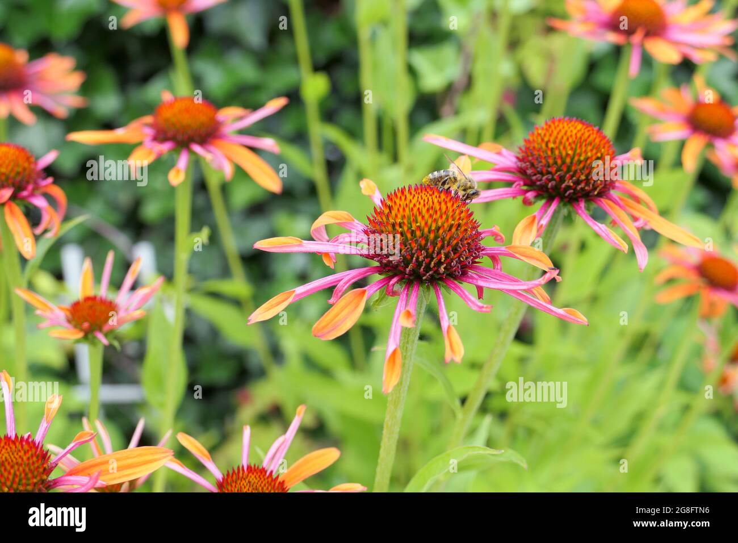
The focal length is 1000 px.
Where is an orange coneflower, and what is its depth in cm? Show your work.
Location: (411, 265)
Endpoints: (255, 247), (550, 265)
Apparent size = sqrt((550 - 255)^2 + (265 - 247)^2) = 296 px
Actual size ≈ 7.9 cm
Depth = focal length * actual size / apparent size = 1000 * 7.9 / 296 = 26.7 cm
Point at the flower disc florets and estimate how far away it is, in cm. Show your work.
Location: (423, 234)
Endpoints: (369, 225), (481, 245)
Apparent size = sqrt((481 - 369)^2 + (245 - 225)^2) = 114 px
Actual size ≈ 3.0 cm
Depth = focal length * actual size / apparent size = 1000 * 3.0 / 114 = 26.3 cm
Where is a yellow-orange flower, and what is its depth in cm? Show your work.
Location: (197, 137)
Endpoints: (71, 133), (277, 146)
Apparent size = sqrt((277 - 71)^2 + (146 - 133)^2) = 206 px
Actual size ≈ 7.6 cm
Depth = focal length * actual size / apparent size = 1000 * 7.6 / 206 = 36.9 cm
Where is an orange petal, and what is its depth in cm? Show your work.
Location: (124, 464)
Endpoints: (66, 473), (173, 455)
Apparent size = sqrt((173 - 66)^2 + (473 - 455)^2) = 109 px
Actual size ≈ 2.7 cm
Depth = focal length * actual size / apparent size = 1000 * 2.7 / 109 = 24.8 cm
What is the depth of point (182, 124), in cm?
36.3
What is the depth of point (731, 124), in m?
0.442
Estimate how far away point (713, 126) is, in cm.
44.3
